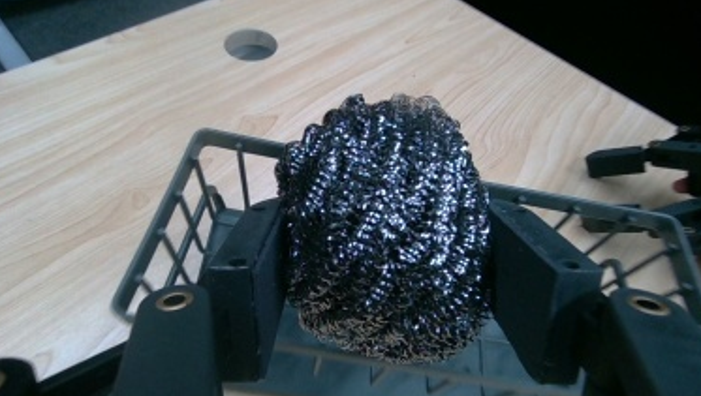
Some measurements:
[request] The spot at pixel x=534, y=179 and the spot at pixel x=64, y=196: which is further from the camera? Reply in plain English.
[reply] The spot at pixel x=534, y=179 is the more distant one.
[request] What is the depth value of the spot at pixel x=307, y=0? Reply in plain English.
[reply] Somewhere near 44 centimeters.
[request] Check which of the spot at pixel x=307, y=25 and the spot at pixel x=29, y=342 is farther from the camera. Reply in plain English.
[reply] The spot at pixel x=307, y=25 lies farther out.
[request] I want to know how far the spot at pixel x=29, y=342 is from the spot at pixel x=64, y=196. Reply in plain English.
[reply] Best guess: 10 centimeters.
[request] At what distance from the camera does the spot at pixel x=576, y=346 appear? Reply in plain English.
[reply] It's 7 centimeters away.
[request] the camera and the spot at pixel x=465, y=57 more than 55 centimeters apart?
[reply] no
